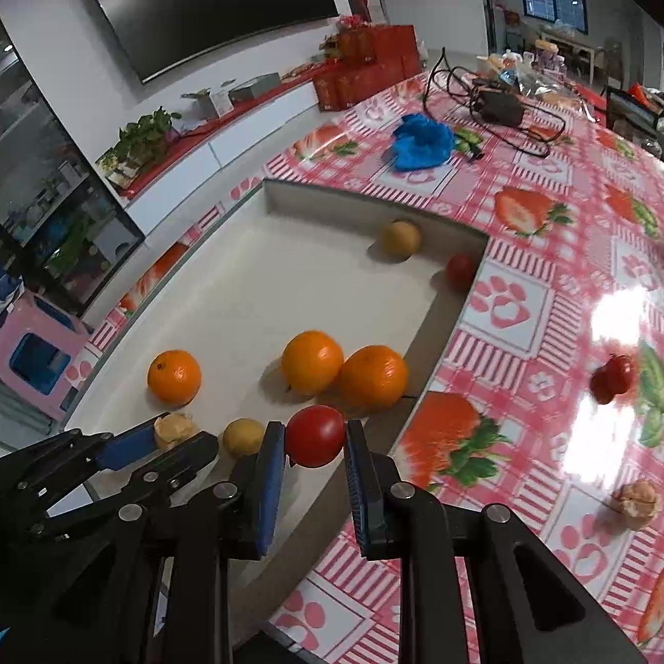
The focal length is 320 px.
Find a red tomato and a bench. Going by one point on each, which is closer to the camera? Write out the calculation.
Red tomato: pixel (314, 435), depth ≈ 11.2 cm
Bench: pixel (196, 156), depth ≈ 128.5 cm
Depths: 11.2 < 128.5
Closer to the camera: red tomato
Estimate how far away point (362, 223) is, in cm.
24.0
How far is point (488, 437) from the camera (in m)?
0.152
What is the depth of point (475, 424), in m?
0.158
